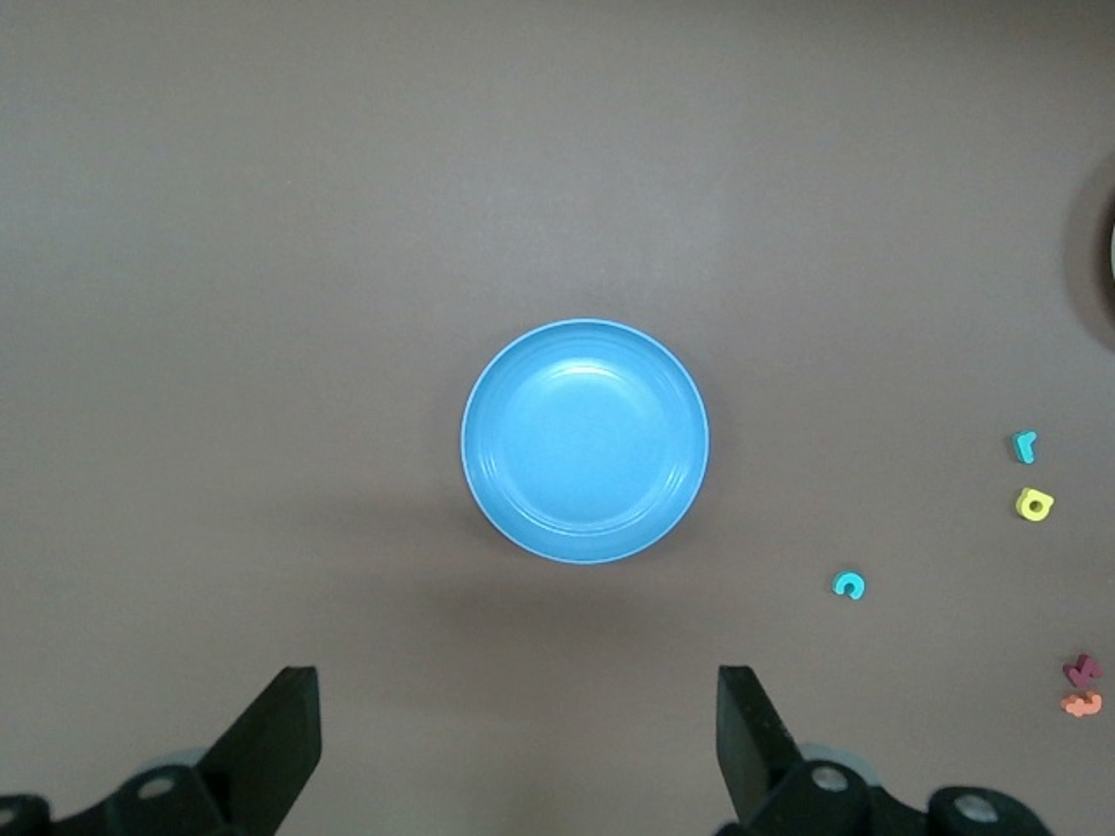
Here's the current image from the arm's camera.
What's the minimum gripper opening that fits around the blue plate in mm?
199
Looking at this photo, what's the depth of the blue plate in mm?
560
